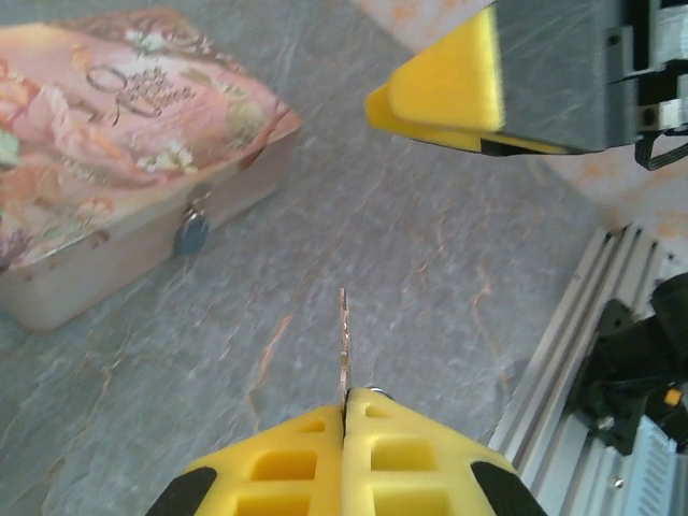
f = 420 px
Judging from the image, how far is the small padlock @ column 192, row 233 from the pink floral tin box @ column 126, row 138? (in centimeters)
Straight-line distance, the small padlock @ column 192, row 233 to the pink floral tin box @ column 126, row 138: 7.9 centimetres.

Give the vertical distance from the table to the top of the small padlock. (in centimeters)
The top of the small padlock is 7.5 centimetres above the table.

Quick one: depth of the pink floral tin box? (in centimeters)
The range from the camera to the pink floral tin box is 28.1 centimetres.

